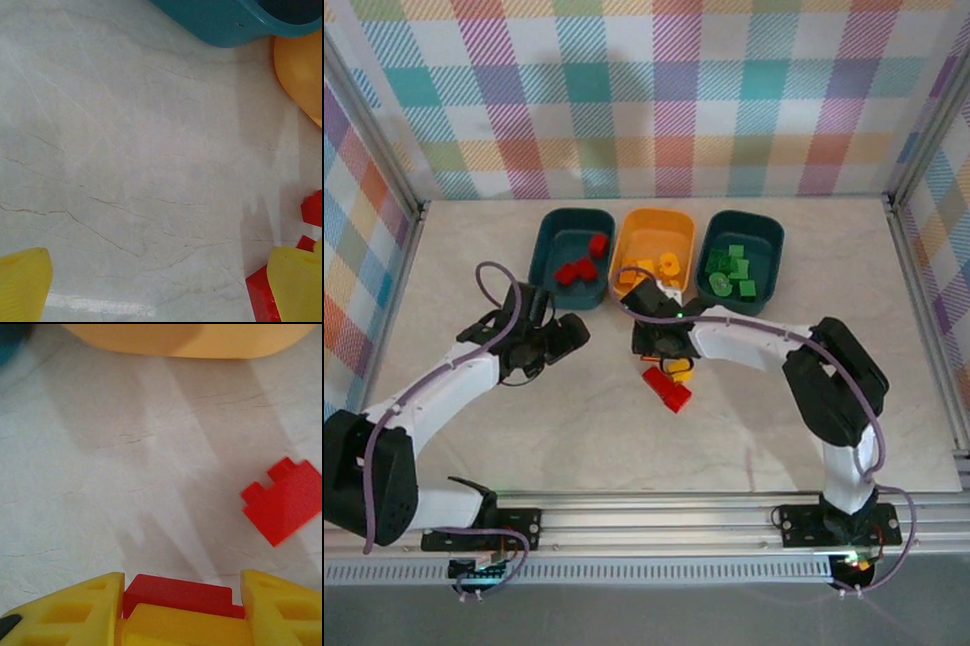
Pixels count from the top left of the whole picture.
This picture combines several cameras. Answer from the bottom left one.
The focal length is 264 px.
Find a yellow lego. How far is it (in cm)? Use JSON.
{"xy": [181, 627], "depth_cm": 7.3}
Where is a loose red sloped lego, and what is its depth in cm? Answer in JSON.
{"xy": [290, 500], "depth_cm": 10.1}
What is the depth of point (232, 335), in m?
0.10
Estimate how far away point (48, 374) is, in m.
0.16
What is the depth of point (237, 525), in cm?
13.6
